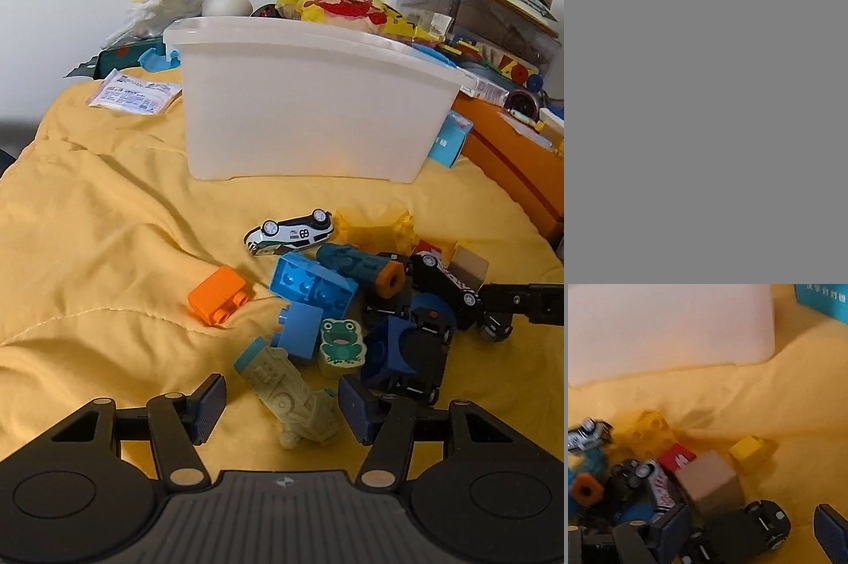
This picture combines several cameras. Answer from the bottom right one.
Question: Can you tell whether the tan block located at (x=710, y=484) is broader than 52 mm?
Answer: Nope.

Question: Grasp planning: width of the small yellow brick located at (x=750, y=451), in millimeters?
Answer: I'd say 22 mm.

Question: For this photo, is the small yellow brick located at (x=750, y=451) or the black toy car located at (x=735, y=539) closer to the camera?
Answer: It's the black toy car.

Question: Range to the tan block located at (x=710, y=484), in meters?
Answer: 0.174 m from the camera.

